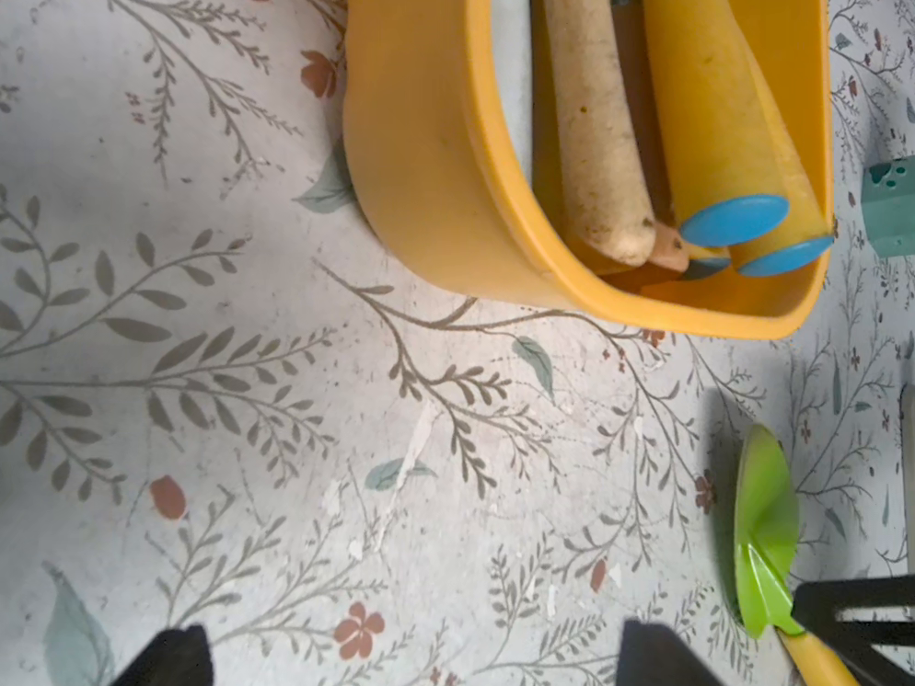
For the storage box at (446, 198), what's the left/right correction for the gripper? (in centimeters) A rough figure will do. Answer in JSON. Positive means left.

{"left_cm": -1}

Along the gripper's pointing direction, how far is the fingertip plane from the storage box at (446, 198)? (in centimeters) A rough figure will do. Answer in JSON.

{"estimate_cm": 6}

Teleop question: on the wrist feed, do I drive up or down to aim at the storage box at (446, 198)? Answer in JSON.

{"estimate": "up"}

